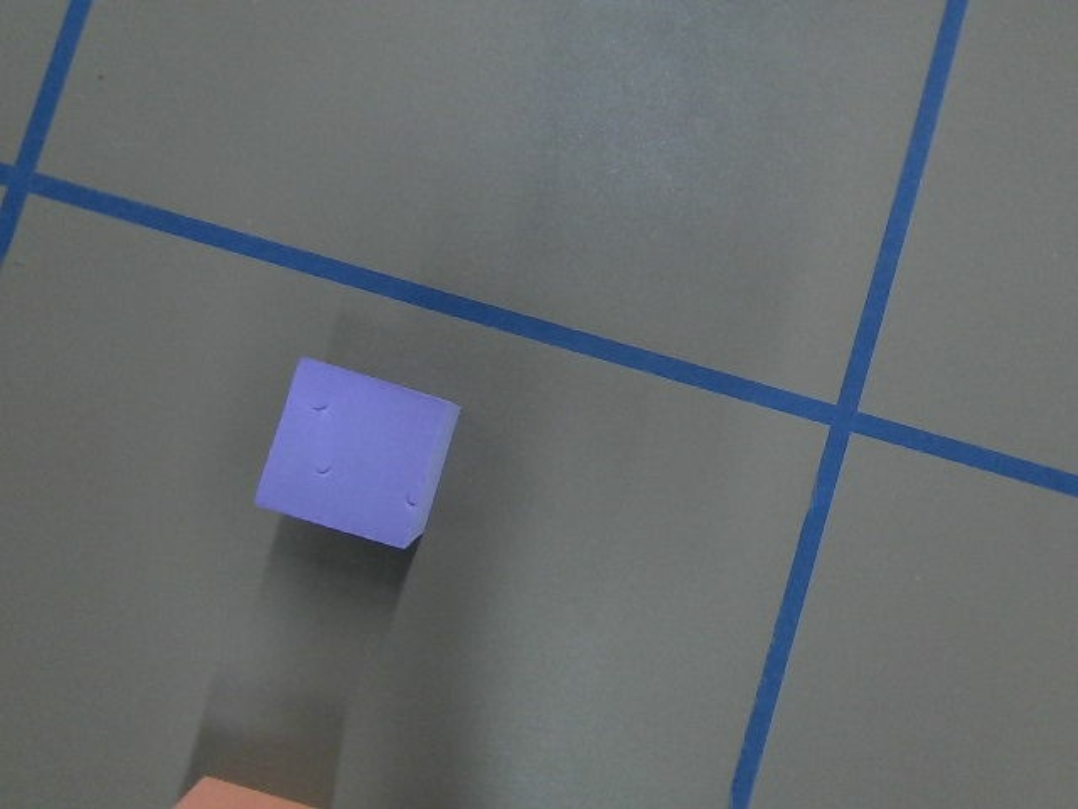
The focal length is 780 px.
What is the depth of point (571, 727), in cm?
36.0
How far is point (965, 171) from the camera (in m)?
0.376
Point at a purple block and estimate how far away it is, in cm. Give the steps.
Pixel: (361, 442)
Opposite edges: (335, 529), (379, 382)
Size in pixels = √((379 − 335)² + (529 − 382)²) = 153 px
Actual size ≈ 6.0 cm
Depth = focal length × actual size / size in pixels = 780 × 6.0 / 153 = 30.6 cm
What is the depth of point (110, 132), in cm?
36.9
